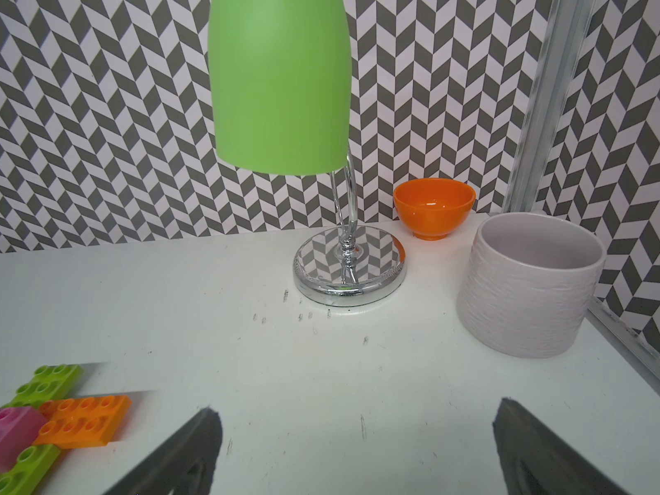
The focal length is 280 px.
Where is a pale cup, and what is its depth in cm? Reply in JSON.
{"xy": [531, 283], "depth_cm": 20.5}
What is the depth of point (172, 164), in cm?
43.5
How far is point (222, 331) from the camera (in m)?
0.30
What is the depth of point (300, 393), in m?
0.23
